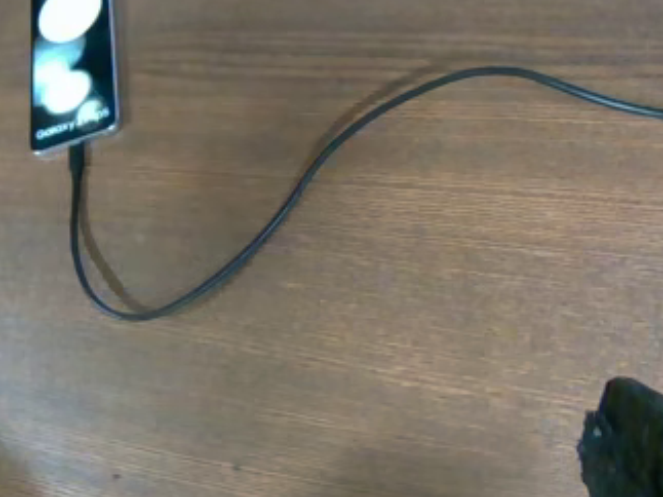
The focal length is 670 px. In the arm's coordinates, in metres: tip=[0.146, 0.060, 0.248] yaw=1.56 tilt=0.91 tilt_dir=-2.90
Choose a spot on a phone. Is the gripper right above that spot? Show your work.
Phone: at (74, 62)
Going straight down, the gripper lands at: (450, 456)
Gap right in the picture: about -0.248 m
Gap up in the picture: about 0.269 m
Picture right, in the arm's axes = (cos(yaw), sin(yaw)) = (cos(1.56), sin(1.56)) = (0.011, 1.000)
Picture up, in the arm's axes = (-sin(yaw), cos(yaw)) = (-1.000, 0.011)
Move = gap right * picture right + gap up * picture up = -0.248 * (0.011, 1.000) + 0.269 * (-1.000, 0.011) = (-0.272, -0.245) m
Goal = tip + move = (0.146, 0.060) + (-0.272, -0.245) = (-0.126, -0.185) m
Distance to move = sqrt((-0.272)^2 + (-0.245)^2) = 0.366 m
Lined up (within 0.02 m)? 0.366 >= 0.02, so no
